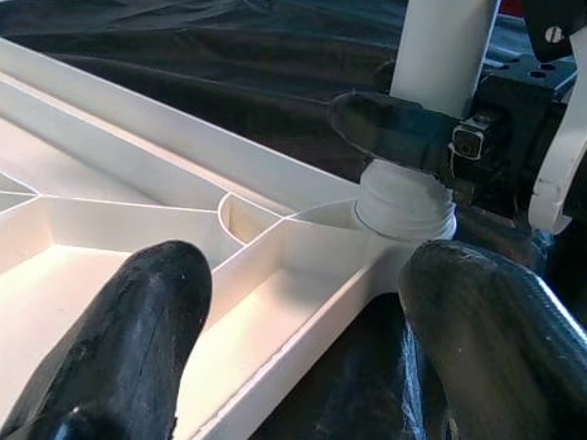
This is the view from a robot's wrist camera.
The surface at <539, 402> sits 64 mm from the camera.
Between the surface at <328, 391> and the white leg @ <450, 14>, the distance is 162 mm.
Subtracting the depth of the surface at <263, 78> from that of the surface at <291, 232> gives -216 mm.
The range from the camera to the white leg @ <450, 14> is 213 mm.
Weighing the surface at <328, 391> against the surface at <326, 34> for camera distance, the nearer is the surface at <328, 391>.
